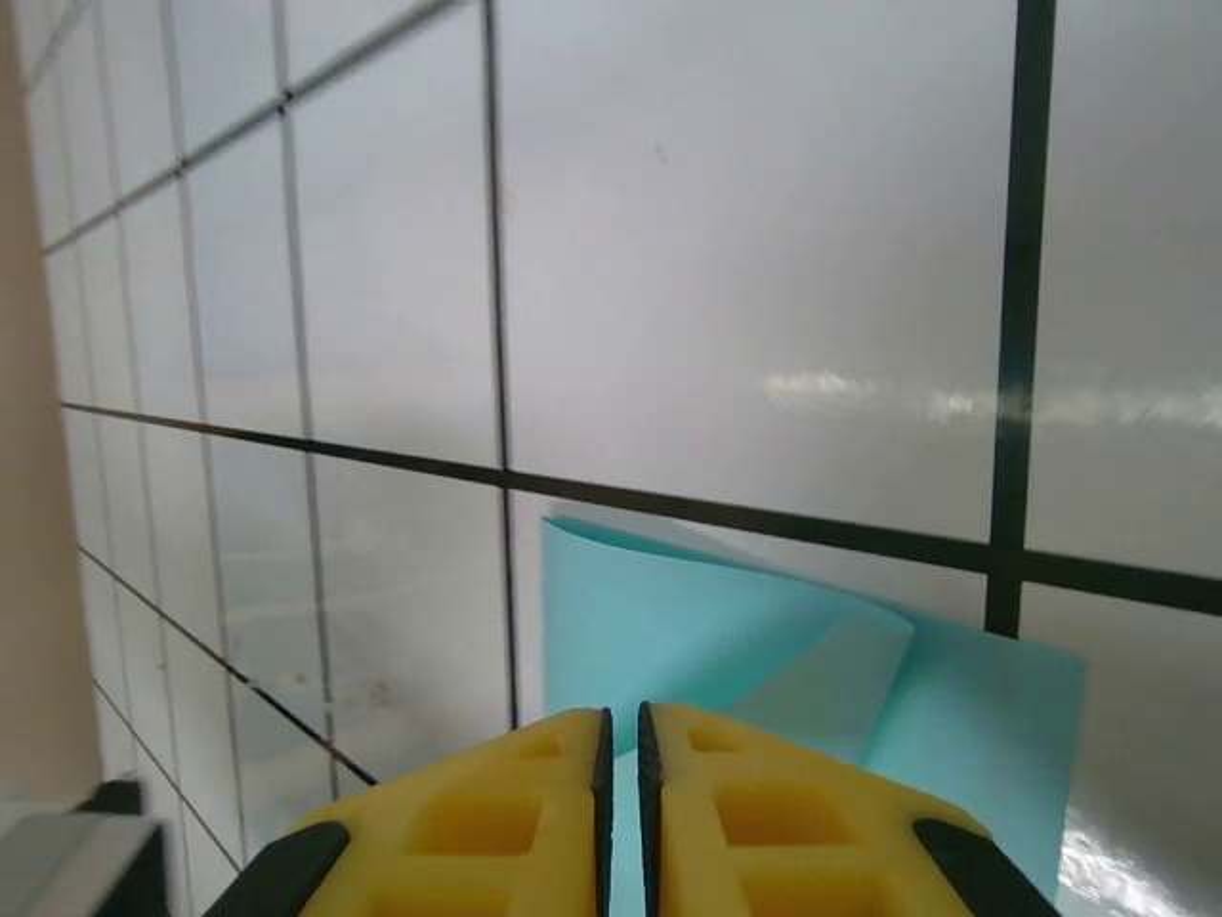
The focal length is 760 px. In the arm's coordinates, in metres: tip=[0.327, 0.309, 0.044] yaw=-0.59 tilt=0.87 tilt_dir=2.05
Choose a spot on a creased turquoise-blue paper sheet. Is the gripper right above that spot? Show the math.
Creased turquoise-blue paper sheet: pixel (957, 711)
Where the gripper would land: (781, 673)
Offset right in the image ≈ 0.026 m
Offset up in the image ≈ 0.002 m
Image right, in the arm's axes = (cos(yaw), sin(yaw)) = (cos(-0.59), sin(-0.59)) = (0.831, -0.556)
Image up, in the arm's axes = (-sin(yaw), cos(yaw)) = (0.556, 0.831)
Move = offset right * image right + offset up * image up = 0.026 * (0.831, -0.556) + 0.002 * (0.556, 0.831) = (0.023, -0.013) m
New position = tip + move = (0.327, 0.309) + (0.023, -0.013) = (0.350, 0.296) m
Distance to move = sqrt(0.023^2 + (-0.013)^2) = 0.026 m
Lined up (within 0.02 m)? 0.026 >= 0.02, so no
